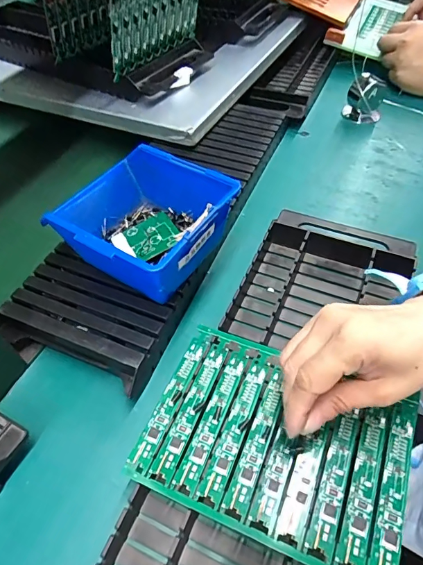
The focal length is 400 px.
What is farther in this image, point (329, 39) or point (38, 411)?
point (329, 39)

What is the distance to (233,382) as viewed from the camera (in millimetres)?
286

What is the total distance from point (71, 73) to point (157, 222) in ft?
0.979

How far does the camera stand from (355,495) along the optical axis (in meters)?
0.235

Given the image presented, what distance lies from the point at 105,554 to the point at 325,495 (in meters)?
0.133

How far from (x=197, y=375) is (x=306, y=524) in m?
0.115

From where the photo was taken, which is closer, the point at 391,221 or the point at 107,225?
the point at 107,225

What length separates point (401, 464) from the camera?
244mm

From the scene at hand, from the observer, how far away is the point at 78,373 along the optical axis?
0.329 metres

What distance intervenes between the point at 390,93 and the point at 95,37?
43.9 cm

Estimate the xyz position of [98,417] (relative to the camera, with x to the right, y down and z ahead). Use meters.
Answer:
(-0.089, 0.106, 0.311)

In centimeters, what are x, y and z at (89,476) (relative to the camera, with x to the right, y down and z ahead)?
(-9.0, 14.3, 29.3)

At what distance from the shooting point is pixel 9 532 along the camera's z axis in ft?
0.885

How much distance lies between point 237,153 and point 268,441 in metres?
0.332

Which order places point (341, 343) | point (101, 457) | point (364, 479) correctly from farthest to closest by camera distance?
point (101, 457), point (364, 479), point (341, 343)

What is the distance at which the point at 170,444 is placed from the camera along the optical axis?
26.1 centimetres

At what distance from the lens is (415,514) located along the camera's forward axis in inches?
15.25

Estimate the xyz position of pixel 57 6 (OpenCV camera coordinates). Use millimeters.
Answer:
(-185, -331, 477)

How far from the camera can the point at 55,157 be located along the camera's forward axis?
0.576 meters

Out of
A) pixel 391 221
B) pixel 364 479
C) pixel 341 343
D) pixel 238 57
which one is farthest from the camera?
pixel 238 57

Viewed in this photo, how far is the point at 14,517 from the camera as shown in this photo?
0.902 ft

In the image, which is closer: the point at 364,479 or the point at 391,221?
the point at 364,479

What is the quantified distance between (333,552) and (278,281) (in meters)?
0.223
